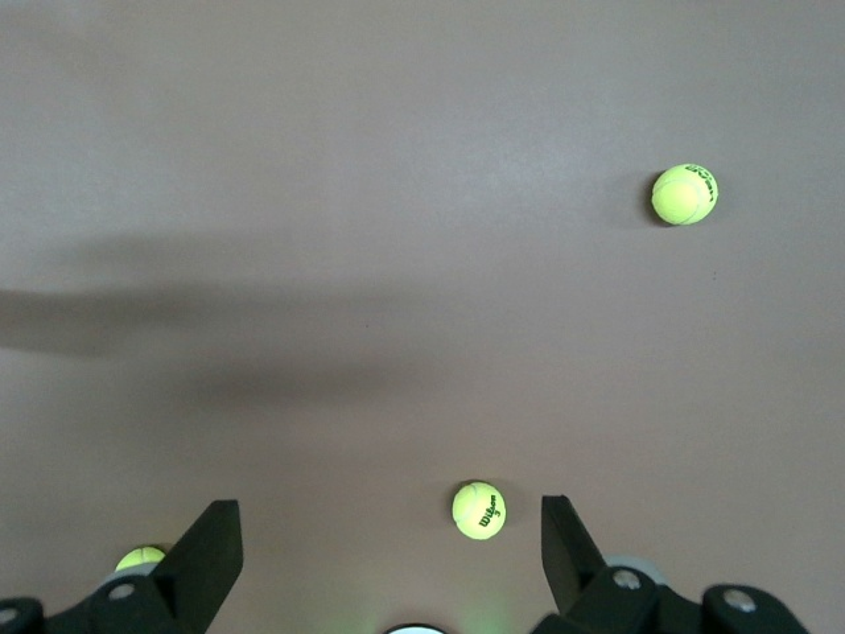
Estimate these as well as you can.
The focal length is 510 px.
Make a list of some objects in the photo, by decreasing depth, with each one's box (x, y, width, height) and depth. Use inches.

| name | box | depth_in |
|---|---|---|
| yellow tennis ball | [115, 547, 50, 25] | 27.6 |
| yellow tennis ball | [453, 482, 53, 58] | 25.1 |
| yellow tennis ball | [652, 164, 66, 61] | 21.7 |

